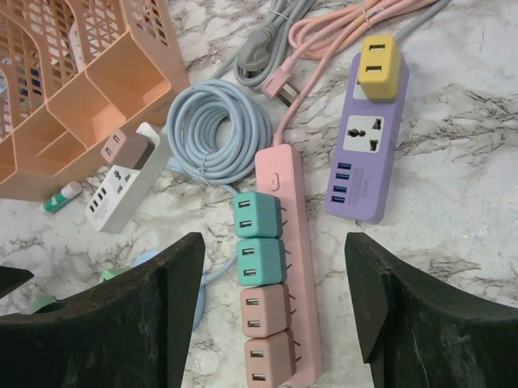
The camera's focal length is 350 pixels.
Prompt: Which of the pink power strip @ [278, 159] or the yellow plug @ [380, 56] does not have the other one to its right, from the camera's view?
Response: the yellow plug

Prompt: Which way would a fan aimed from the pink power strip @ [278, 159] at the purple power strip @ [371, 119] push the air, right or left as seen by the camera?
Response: right

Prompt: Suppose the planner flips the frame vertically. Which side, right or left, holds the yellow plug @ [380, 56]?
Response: right

